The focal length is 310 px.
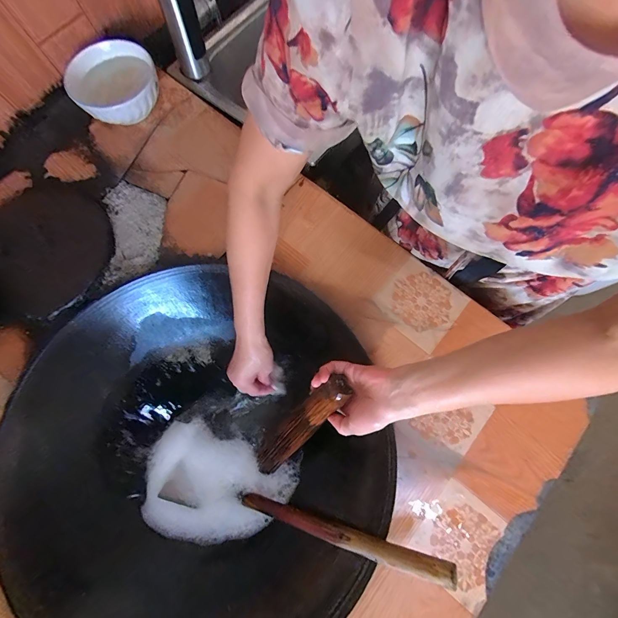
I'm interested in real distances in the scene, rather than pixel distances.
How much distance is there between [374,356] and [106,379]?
45.7 cm

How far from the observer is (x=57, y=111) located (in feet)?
1.94

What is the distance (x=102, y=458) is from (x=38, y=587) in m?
0.16

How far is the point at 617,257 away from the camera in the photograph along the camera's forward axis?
0.721 feet

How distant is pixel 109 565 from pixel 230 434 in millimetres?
239

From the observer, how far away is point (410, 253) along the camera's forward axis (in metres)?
0.53

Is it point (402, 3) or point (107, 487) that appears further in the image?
point (107, 487)

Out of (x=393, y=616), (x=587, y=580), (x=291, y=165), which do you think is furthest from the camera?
(x=587, y=580)

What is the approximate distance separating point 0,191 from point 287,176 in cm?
56.1

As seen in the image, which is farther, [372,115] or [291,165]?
[291,165]

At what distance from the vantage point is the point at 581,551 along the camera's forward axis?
989mm

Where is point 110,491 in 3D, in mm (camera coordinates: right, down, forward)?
(-324, 298, 507)

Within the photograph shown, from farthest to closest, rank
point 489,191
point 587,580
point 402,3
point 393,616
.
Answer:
point 587,580 > point 393,616 > point 489,191 > point 402,3

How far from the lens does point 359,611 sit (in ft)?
1.31

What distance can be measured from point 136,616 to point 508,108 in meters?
0.69

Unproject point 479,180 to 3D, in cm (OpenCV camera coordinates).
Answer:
(12.5, -9.4, 22.8)

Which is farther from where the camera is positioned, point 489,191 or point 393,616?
point 393,616

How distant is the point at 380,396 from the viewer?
1.228ft

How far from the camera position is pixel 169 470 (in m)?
0.54

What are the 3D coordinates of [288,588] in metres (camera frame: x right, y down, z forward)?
(-0.029, 0.399, 0.442)

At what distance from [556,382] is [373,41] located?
317 mm

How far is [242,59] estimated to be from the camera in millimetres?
752

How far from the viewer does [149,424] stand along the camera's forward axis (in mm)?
562
